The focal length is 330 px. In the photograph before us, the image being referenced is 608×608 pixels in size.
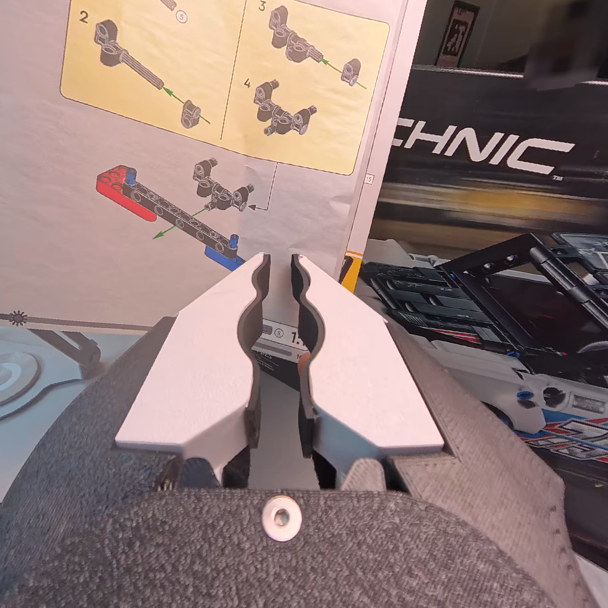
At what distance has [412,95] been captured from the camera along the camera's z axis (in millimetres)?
154

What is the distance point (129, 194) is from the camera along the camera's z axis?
0.133m

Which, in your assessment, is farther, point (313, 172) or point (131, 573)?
point (313, 172)

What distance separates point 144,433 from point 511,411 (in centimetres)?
21.6

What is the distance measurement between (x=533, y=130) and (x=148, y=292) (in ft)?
0.586

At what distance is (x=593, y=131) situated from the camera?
13.2 cm

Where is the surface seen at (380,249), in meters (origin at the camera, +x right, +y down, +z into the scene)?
(0.044, -0.033, 0.198)

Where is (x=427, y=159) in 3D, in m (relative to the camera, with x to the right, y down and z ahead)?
(0.060, -0.072, 0.163)

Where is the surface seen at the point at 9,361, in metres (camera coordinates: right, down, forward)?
(-0.274, 0.052, 0.291)

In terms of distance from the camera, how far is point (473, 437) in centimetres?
6.9

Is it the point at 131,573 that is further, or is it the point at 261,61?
the point at 261,61

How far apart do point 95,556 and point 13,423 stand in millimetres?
302

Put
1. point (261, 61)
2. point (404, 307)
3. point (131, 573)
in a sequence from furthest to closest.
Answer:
point (404, 307) > point (261, 61) > point (131, 573)

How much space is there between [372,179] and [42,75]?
0.462ft

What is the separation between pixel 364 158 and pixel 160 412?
14.0 cm

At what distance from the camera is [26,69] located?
0.111 metres

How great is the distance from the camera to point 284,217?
15.6cm

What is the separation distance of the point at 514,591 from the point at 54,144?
0.175 m

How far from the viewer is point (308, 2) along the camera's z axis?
0.137 m

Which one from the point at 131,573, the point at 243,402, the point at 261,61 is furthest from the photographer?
the point at 261,61

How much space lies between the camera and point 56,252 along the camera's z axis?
0.128 m

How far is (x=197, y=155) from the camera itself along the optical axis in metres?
0.140

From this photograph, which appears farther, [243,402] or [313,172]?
[313,172]
